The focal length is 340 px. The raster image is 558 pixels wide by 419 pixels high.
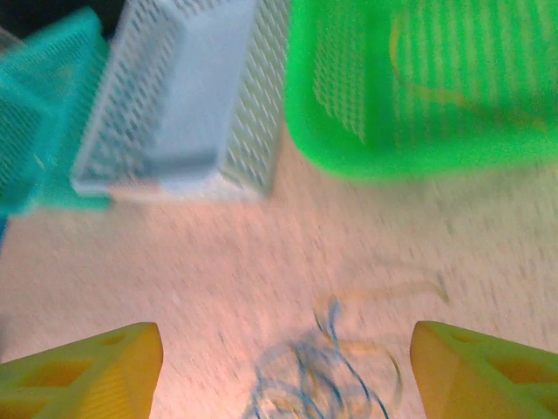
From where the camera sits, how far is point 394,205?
0.266 meters

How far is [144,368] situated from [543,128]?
0.176 meters

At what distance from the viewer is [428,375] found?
0.274 feet

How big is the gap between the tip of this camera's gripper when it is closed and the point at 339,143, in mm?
157

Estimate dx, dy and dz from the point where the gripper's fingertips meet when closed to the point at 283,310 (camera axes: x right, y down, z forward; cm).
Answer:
(0.2, 4.8, 19.6)

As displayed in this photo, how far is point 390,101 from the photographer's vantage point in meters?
0.285

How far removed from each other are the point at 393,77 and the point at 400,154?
14.9 centimetres

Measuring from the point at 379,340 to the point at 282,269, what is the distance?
9.9 centimetres

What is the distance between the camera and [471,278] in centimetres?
22.6

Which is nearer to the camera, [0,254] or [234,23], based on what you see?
[234,23]

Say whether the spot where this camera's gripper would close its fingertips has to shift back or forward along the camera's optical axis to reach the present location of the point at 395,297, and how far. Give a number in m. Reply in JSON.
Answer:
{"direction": "forward", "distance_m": 0.154}

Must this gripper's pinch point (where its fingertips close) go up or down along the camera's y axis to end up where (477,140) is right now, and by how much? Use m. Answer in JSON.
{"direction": "up", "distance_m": 0.069}

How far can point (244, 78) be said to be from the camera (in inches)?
10.94

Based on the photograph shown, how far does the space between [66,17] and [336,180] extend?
0.622m

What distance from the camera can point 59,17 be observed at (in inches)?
23.91

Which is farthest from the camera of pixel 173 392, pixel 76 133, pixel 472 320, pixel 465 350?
pixel 76 133

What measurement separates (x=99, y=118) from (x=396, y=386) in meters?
0.391

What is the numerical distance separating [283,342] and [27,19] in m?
0.744

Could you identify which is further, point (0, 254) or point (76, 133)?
point (0, 254)

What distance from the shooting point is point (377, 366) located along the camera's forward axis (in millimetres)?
240

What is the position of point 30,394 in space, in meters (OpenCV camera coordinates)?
(-0.044, 0.032, 0.060)

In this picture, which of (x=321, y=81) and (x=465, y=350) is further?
(x=321, y=81)

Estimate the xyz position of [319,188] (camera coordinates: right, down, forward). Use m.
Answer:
(0.035, -0.022, 0.305)

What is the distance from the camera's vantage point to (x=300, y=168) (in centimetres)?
32.1

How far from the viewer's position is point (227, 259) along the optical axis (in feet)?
1.096

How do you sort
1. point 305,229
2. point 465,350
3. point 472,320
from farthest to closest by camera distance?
point 305,229
point 472,320
point 465,350

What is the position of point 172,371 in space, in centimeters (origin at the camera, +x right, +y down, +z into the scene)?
(-10.5, 15.4, 33.0)
